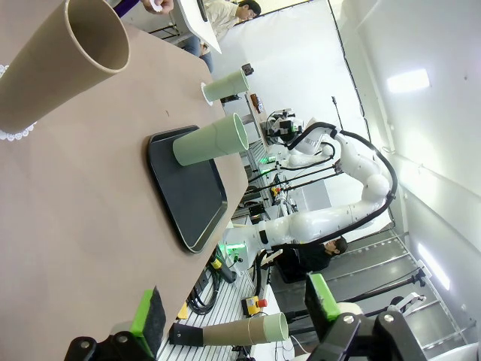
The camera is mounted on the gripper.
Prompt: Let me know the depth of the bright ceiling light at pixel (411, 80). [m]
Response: It's about 2.536 m away.

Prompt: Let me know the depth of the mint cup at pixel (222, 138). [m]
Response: It's about 0.546 m away.

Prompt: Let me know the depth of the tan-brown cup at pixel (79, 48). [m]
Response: It's about 0.150 m away.

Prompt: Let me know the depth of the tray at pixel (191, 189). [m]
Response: It's about 0.638 m away.

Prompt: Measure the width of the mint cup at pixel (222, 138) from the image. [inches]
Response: Close to 2.7 in.

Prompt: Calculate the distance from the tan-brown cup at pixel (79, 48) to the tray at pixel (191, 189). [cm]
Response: About 49.9 cm apart.

